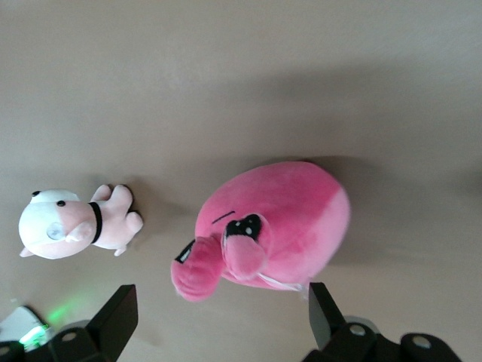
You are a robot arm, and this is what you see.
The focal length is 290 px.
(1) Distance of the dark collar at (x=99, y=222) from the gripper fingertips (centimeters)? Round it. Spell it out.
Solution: Forty-one centimetres
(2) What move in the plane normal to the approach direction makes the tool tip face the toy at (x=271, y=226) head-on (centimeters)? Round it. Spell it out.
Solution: Right four centimetres, then up one centimetre
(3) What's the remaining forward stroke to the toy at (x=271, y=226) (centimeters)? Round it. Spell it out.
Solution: Nine centimetres
